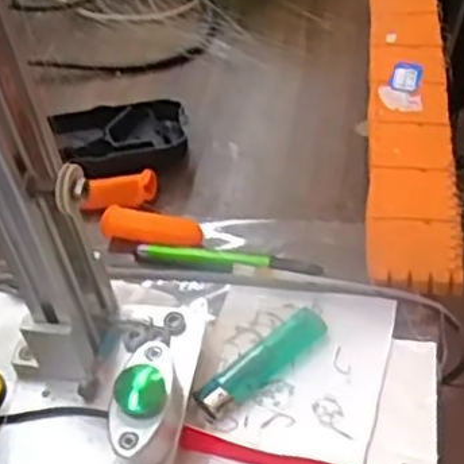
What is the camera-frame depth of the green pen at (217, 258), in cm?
47.2
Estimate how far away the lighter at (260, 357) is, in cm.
42.1
